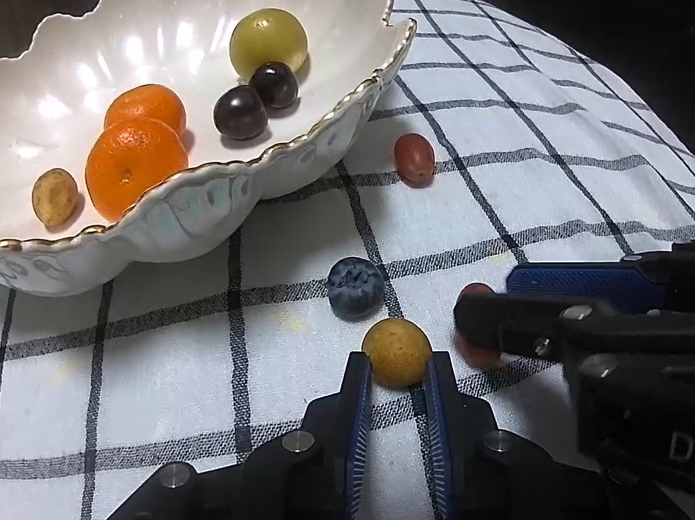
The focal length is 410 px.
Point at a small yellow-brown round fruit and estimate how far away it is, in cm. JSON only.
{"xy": [396, 346], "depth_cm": 12.2}
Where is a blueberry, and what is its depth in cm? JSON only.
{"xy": [356, 280], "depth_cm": 14.3}
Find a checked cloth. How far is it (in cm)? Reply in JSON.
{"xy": [145, 358], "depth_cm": 12.9}
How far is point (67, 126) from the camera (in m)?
0.194
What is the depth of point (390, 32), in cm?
16.9
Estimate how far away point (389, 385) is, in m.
0.131
